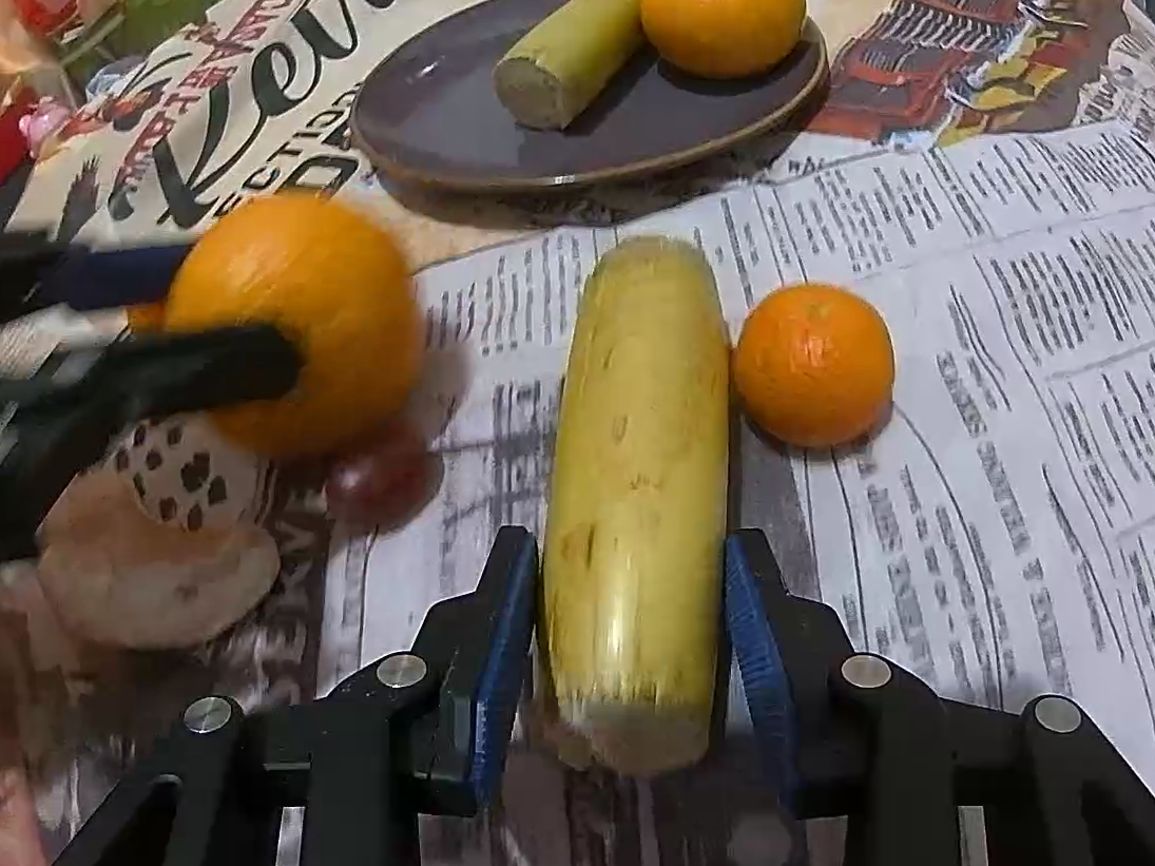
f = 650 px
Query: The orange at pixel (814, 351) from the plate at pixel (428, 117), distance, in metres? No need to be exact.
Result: 0.20 metres.
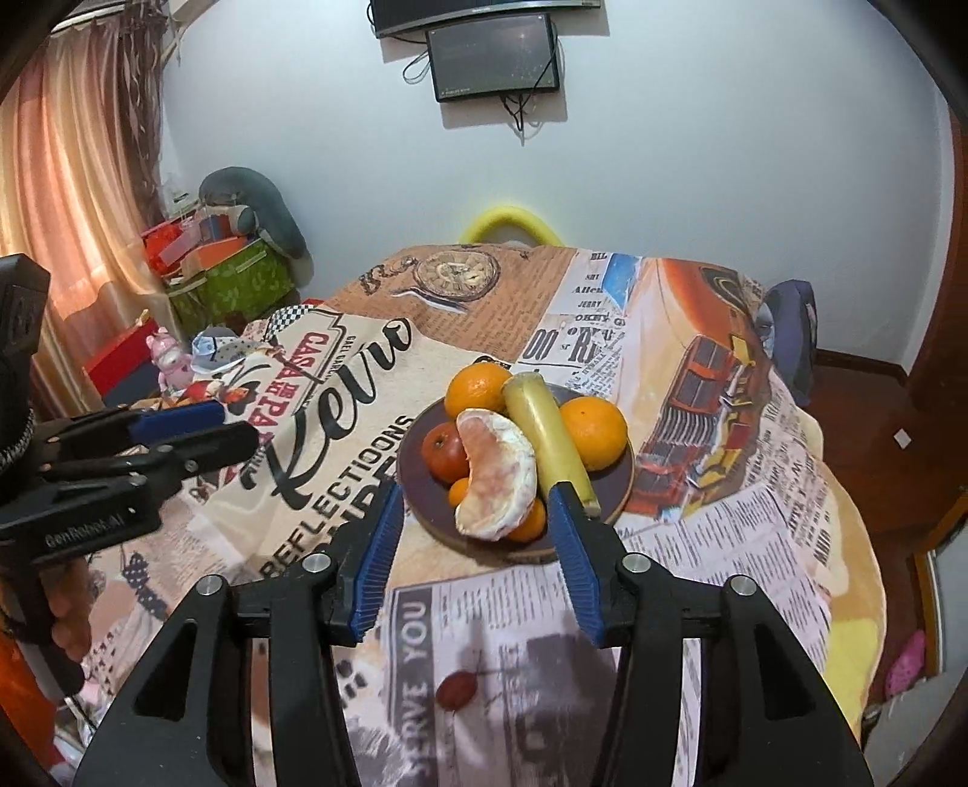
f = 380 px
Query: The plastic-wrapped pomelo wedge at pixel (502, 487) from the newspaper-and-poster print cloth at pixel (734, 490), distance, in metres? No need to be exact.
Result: 0.20 metres.
